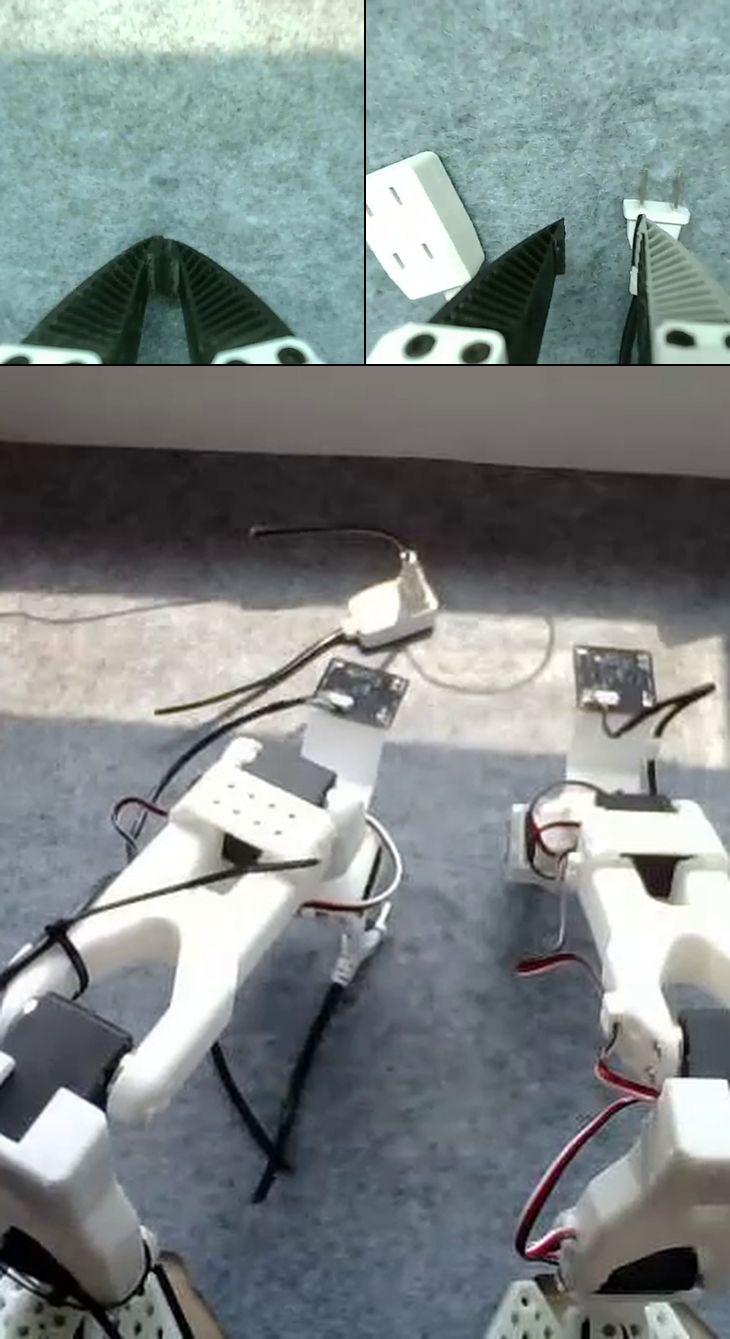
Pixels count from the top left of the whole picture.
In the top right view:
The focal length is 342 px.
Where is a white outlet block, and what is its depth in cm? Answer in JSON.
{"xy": [412, 224], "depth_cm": 11.8}
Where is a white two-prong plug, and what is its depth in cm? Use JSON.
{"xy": [656, 211], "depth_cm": 13.1}
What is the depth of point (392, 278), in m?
0.125
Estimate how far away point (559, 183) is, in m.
0.131
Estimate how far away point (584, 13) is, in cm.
11.2
